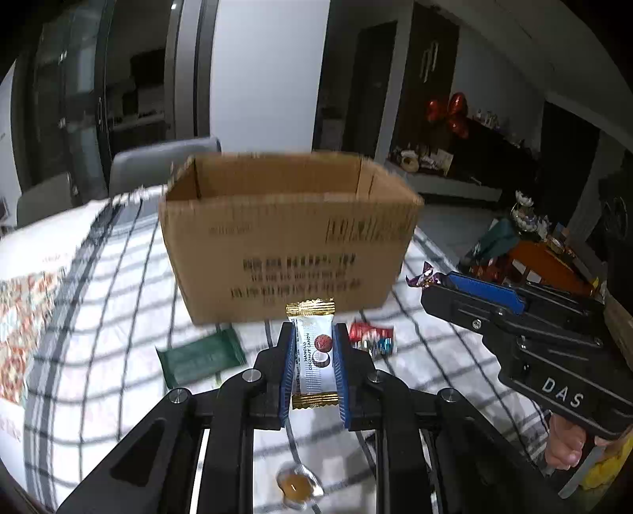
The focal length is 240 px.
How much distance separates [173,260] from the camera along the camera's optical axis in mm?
185

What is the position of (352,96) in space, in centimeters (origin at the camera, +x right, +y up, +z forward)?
(54.2, 242.3, 276.9)

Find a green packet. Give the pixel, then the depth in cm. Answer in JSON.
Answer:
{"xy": [201, 356], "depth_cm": 21.6}

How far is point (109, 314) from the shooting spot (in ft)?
0.782

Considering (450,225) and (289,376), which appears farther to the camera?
(450,225)

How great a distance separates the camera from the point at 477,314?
9.8cm

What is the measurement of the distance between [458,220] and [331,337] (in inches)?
107.11

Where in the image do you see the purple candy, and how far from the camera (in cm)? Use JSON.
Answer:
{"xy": [423, 276], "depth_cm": 13.2}

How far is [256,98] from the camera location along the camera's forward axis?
1.041 m

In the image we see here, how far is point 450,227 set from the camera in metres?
2.110

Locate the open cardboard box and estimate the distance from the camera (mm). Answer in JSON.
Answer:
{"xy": [289, 237], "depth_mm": 196}

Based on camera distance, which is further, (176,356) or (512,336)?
(176,356)

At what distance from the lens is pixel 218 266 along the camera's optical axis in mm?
199

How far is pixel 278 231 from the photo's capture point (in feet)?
0.623

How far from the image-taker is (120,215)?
1.399ft

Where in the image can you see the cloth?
(99, 316)

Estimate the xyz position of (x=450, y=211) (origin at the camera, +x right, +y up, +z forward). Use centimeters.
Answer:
(157.4, 66.2, 242.5)

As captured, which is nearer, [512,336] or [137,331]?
[512,336]

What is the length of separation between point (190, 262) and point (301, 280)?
0.343 ft

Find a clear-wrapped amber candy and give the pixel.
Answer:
(294, 484)

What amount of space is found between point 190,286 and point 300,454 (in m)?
0.183

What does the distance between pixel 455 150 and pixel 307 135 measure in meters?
1.994
